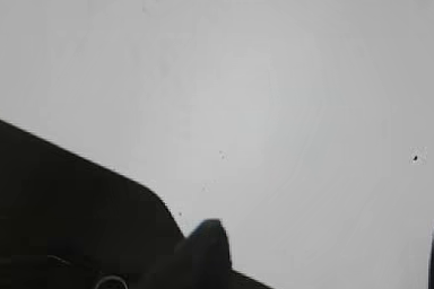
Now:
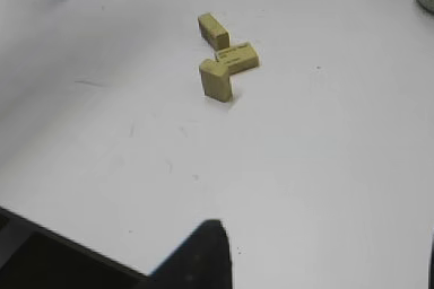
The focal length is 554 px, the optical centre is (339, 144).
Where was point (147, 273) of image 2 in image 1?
[122, 172]
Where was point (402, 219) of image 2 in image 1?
[380, 118]
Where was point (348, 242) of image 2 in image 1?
[324, 142]
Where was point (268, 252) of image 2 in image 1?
[244, 152]
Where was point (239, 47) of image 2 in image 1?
out of view
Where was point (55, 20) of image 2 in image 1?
out of view
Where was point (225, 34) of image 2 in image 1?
out of view
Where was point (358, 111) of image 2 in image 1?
out of view
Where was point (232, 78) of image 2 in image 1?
out of view
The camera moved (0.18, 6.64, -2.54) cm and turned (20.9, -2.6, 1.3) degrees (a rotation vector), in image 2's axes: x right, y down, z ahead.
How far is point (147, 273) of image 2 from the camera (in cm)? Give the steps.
Same point in image 1: (122, 172)
Lens distortion: small
Without the rotation = (122, 172) rotated by (-20.9, 2.6, -1.3) degrees = (135, 391)
Shift in y = 391 - 273 = 118 px
Pixels from centre = 391 - 144 = 247 px
Depth = (focal length * move down - pixels from centre * move ahead) / shift = (554 * 6.64 - 247 * (-2.54)) / 118 = (3678.56 - (-627.38)) / 118 = 4305.94 / 118 = 36.5 cm
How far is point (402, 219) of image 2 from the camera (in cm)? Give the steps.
Same point in image 1: (380, 118)
Lens distortion: small
Without the rotation = (380, 118) rotated by (-20.9, 2.6, -1.3) degrees = (410, 325)
Shift in y = 325 - 219 = 106 px
Pixels from centre = 325 - 144 = 181 px
Depth = (focal length * move down - pixels from centre * move ahead) / shift = (554 * 6.64 - 181 * (-2.54)) / 106 = (3678.56 - (-459.74)) / 106 = 4138.3 / 106 = 39.0 cm
